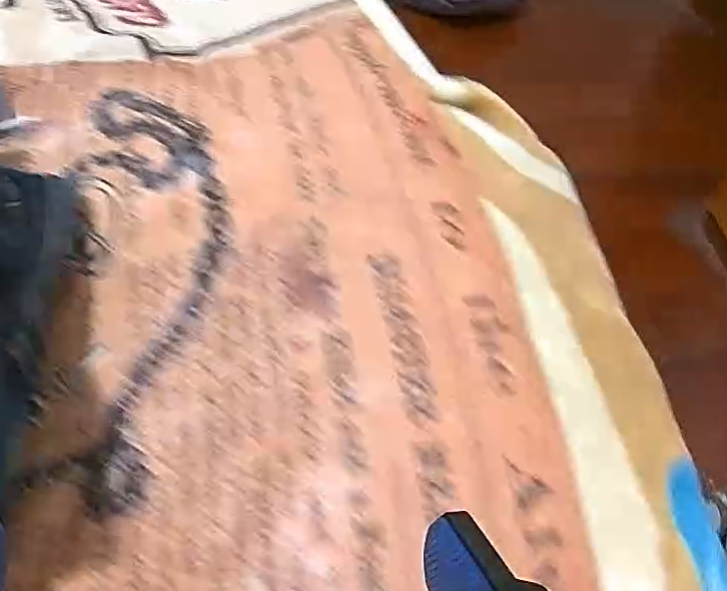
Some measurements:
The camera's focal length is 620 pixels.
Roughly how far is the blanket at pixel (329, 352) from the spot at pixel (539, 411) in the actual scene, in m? 0.074 metres
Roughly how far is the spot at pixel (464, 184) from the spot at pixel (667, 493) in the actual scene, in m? 0.146 metres
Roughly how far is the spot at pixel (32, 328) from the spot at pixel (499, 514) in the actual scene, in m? 0.172 metres
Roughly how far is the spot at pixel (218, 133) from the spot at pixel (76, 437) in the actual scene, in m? 0.155 metres
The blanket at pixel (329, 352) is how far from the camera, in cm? 20.9 centimetres
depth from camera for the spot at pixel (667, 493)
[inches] 8.1 inches
